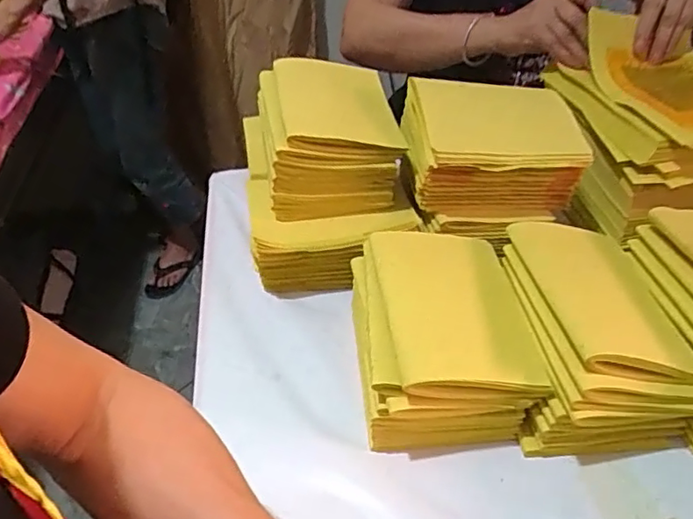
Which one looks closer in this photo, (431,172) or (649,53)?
(431,172)

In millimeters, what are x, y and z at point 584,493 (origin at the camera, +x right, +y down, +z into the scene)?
(178, 175, 434)

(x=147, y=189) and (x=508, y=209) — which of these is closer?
(x=508, y=209)

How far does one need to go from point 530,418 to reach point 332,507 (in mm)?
165

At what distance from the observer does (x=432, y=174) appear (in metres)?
0.544

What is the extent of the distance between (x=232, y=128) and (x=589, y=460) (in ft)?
5.677

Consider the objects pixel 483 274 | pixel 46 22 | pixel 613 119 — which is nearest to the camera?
pixel 483 274

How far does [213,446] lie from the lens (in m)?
0.325

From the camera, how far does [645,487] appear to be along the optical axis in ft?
1.429

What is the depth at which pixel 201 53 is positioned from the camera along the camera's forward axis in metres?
1.747

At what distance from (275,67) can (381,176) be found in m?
0.197

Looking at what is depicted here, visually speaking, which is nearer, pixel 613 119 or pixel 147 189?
pixel 613 119

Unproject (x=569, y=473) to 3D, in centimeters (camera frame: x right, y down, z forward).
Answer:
(17.2, 16.5, 44.7)

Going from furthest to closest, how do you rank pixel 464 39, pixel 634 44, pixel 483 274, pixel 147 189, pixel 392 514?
pixel 147 189, pixel 464 39, pixel 634 44, pixel 483 274, pixel 392 514

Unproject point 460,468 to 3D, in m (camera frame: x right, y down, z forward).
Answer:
(0.089, 0.163, 0.452)

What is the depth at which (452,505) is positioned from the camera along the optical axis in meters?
0.429

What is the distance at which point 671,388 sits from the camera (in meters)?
0.415

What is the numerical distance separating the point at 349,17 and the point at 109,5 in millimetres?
716

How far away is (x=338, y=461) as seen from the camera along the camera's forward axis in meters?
0.458

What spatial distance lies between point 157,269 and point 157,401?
5.803ft

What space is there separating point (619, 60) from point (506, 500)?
0.510 meters

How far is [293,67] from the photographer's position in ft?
2.144

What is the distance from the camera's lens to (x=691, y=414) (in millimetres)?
431
